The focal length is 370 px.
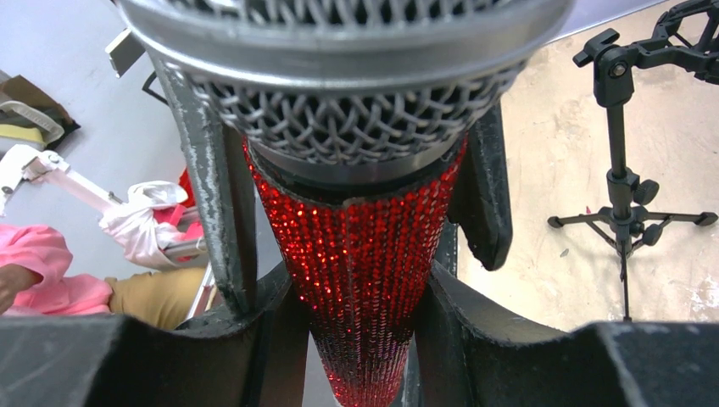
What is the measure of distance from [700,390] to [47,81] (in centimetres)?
273.0

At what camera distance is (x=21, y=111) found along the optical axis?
1808 millimetres

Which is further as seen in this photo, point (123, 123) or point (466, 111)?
point (123, 123)

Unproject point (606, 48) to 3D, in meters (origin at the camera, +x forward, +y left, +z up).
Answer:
(0.230, -0.152, 0.101)

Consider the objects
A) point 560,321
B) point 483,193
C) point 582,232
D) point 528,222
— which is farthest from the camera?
point 528,222

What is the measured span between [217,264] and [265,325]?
0.015m

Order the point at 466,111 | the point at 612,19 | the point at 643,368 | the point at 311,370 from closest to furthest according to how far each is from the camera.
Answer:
the point at 643,368 < the point at 466,111 < the point at 311,370 < the point at 612,19

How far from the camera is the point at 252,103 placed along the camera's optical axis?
5.1 cm

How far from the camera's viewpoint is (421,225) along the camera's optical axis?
3.14 inches

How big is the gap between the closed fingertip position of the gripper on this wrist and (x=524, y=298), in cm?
37.9

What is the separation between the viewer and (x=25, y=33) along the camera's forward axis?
6.313 ft

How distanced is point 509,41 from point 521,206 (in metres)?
0.525

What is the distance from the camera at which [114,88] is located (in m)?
2.297

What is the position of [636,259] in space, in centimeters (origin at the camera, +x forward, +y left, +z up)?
(41.7, -30.9, -5.8)

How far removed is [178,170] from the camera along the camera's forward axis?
2.685 m

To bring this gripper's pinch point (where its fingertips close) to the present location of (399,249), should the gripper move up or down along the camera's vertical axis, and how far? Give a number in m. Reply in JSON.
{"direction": "up", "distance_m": 0.017}

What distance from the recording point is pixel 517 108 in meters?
0.637

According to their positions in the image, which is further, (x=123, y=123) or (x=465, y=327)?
(x=123, y=123)

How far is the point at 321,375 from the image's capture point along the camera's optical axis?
1.766ft

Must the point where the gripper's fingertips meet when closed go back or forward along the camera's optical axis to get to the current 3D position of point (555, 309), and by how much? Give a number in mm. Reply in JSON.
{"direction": "forward", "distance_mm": 284}

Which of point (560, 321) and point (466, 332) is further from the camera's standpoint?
point (560, 321)

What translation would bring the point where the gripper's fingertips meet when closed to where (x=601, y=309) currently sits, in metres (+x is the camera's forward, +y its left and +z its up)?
(0.261, -0.266, -0.087)

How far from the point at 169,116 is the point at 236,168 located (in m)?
2.964

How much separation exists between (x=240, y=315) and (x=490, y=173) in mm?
62

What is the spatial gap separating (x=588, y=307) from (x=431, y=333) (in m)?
0.406

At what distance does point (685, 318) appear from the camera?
1.201 ft

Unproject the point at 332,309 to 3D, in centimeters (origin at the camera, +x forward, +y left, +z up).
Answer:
(9.9, 0.9, -2.7)
